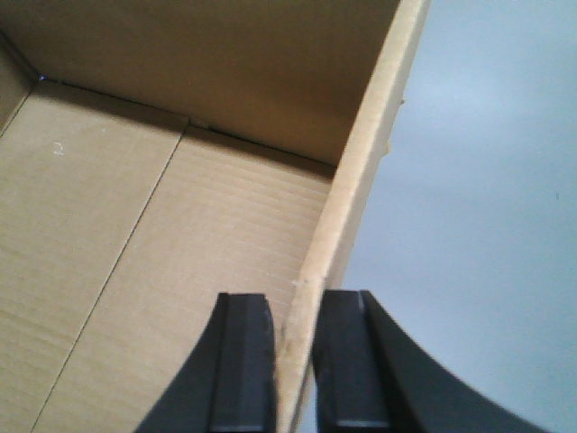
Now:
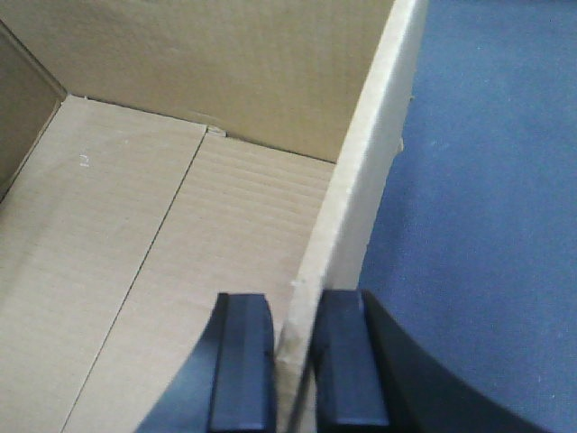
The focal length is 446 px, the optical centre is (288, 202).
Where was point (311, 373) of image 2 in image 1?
moved
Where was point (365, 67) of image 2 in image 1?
[362, 68]
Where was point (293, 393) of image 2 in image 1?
moved
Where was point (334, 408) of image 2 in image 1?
on the gripper
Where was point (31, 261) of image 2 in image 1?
out of view
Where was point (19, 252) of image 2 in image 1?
out of view
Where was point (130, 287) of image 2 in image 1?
[104, 285]
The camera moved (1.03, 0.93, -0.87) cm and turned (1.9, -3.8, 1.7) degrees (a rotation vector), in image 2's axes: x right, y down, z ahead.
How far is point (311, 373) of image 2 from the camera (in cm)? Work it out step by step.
In image 1: it moved, so can't triangulate
Depth by eye ~ 9.9 cm
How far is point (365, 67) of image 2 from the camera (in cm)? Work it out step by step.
In image 1: (362, 68)
Lens distortion: small
Without the rotation = (362, 68) rotated by (-1.9, 3.8, -1.7) degrees = (388, 80)
Shift in x = 388 - 365 = 23 px
Pixels from centre = 388 - 288 = 100 px
Depth = (focal length * move right - pixels from centre * move ahead) / shift = (446 * 1.03 - 100 * (-0.87)) / 23 = (459.38 - (-87)) / 23 = 546.38 / 23 = 23.8 cm
